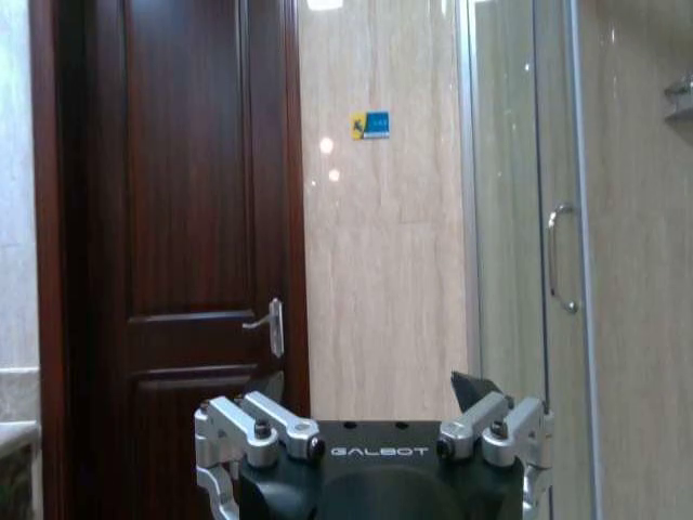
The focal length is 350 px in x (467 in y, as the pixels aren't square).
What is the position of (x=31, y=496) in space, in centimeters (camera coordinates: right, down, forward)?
(-96.5, 52.3, 104.6)

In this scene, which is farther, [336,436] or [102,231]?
[102,231]

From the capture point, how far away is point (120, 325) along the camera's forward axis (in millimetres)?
1163

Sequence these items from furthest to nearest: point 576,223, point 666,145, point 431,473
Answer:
1. point 666,145
2. point 576,223
3. point 431,473

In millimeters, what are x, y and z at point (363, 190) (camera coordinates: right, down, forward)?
(35, -176, 1098)

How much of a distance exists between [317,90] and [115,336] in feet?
2.97

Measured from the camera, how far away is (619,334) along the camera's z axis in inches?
42.39

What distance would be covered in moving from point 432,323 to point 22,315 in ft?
4.12

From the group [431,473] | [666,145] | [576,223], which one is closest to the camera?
[431,473]

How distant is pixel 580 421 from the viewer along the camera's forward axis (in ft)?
2.13

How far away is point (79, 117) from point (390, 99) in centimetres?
101.7

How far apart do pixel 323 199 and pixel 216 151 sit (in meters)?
0.41

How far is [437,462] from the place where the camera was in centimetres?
11.9

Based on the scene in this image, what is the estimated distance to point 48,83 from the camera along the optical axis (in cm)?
105.7

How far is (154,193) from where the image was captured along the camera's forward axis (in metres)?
1.18

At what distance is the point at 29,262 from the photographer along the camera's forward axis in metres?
1.06

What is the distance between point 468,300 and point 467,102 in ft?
1.51

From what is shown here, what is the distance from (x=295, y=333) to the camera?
3.481ft

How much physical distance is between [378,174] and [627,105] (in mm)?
738

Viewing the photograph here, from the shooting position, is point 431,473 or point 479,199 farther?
point 479,199

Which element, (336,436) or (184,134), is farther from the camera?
(184,134)

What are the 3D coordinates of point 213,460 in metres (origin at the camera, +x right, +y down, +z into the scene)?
(-0.057, 0.061, 0.144)

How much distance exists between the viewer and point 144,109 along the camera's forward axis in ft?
3.88
